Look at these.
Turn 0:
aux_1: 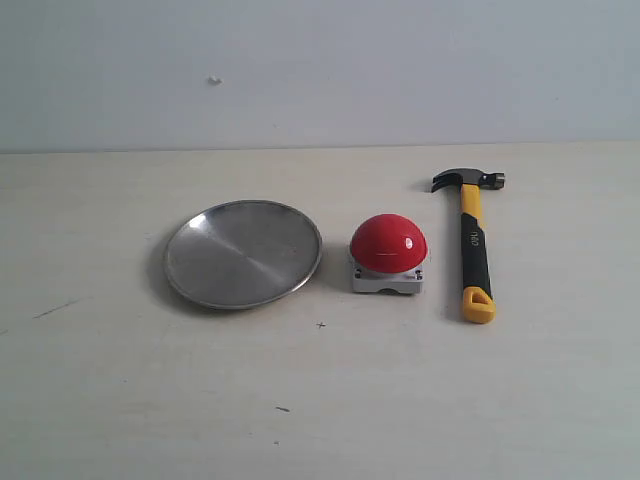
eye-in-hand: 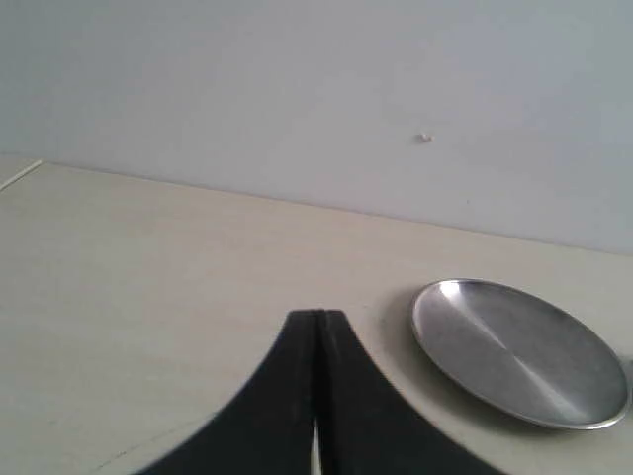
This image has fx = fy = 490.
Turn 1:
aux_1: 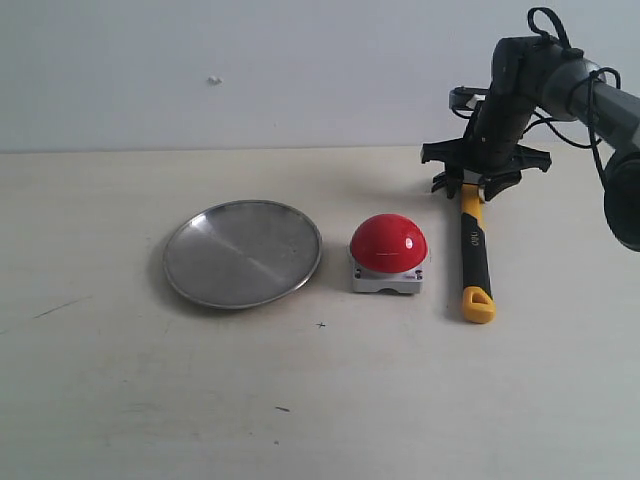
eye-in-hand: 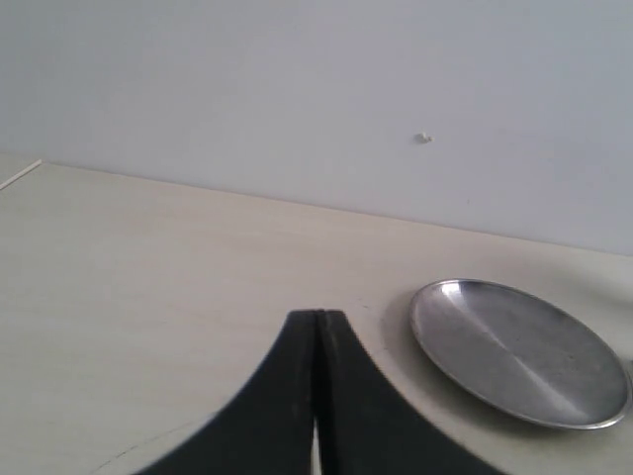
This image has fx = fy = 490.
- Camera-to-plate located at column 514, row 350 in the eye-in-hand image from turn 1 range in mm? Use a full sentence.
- Measured from the camera, the plate located at column 514, row 350 in the eye-in-hand image from turn 1 is 476 mm away.
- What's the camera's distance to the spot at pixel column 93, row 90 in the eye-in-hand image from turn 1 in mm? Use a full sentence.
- The spot at pixel column 93, row 90 in the eye-in-hand image from turn 1 is at a depth of 633 mm.
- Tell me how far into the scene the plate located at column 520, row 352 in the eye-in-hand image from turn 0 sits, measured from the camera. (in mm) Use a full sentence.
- The plate located at column 520, row 352 in the eye-in-hand image from turn 0 sits 475 mm from the camera.
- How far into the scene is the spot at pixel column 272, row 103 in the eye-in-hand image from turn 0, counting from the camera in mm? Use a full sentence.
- The spot at pixel column 272, row 103 in the eye-in-hand image from turn 0 has a depth from the camera of 635 mm.
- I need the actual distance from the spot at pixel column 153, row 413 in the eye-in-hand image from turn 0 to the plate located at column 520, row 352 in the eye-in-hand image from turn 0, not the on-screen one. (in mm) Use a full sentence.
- In the real scene, the spot at pixel column 153, row 413 in the eye-in-hand image from turn 0 and the plate located at column 520, row 352 in the eye-in-hand image from turn 0 are separated by 338 mm, point to point.
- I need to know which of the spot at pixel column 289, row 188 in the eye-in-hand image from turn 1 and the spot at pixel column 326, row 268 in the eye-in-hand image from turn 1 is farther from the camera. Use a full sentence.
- Looking at the spot at pixel column 289, row 188 in the eye-in-hand image from turn 1 and the spot at pixel column 326, row 268 in the eye-in-hand image from turn 1, the one further back is the spot at pixel column 289, row 188 in the eye-in-hand image from turn 1.
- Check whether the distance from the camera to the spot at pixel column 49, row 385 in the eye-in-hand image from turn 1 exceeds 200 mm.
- Yep.
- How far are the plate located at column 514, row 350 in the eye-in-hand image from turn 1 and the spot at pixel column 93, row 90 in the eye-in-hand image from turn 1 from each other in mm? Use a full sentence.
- The 3D distance between the plate located at column 514, row 350 in the eye-in-hand image from turn 1 and the spot at pixel column 93, row 90 in the eye-in-hand image from turn 1 comes to 583 mm.
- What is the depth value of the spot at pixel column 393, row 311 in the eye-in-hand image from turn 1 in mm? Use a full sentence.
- The spot at pixel column 393, row 311 in the eye-in-hand image from turn 1 appears at a camera distance of 503 mm.
